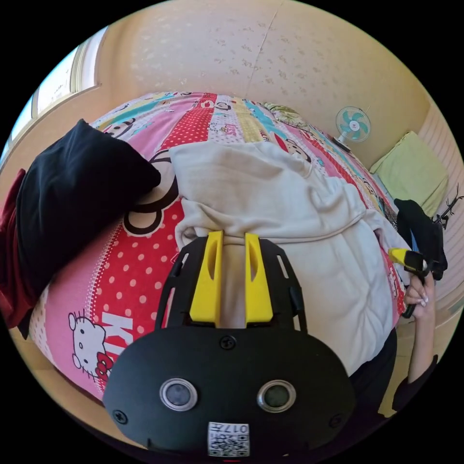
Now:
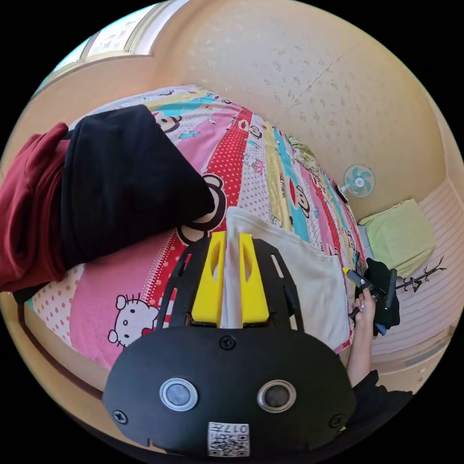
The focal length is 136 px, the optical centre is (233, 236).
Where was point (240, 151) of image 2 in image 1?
[204, 122]
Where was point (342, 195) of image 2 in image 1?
[342, 144]
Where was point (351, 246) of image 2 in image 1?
[372, 193]
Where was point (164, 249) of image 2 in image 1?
[106, 247]
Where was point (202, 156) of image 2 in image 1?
[157, 139]
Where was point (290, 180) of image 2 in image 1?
[275, 134]
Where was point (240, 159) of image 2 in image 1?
[204, 128]
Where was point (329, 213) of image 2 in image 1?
[336, 162]
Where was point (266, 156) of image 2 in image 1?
[239, 120]
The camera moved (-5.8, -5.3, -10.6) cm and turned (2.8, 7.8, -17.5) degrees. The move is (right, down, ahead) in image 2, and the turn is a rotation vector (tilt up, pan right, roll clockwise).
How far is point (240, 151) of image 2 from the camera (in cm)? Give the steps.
In image 1: (204, 122)
Lens distortion: too large to triangulate
Depth: about 48.1 cm
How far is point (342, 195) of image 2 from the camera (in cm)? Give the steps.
In image 1: (342, 144)
Lens distortion: too large to triangulate
Depth: about 119.2 cm
